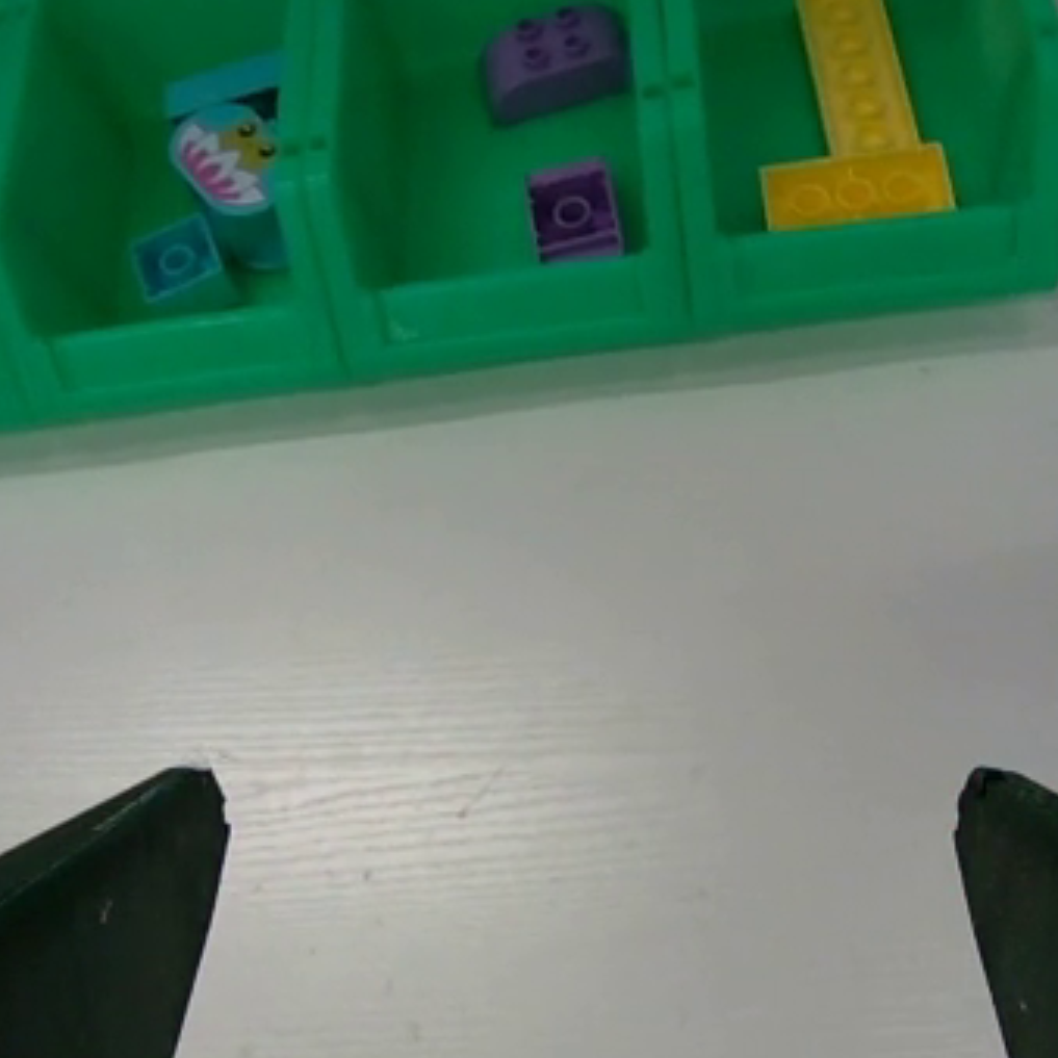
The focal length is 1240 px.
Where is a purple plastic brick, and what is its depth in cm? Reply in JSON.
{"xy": [563, 60], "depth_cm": 47.3}
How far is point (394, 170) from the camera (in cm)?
47.0
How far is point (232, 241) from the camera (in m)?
0.465
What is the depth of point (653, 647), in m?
0.399
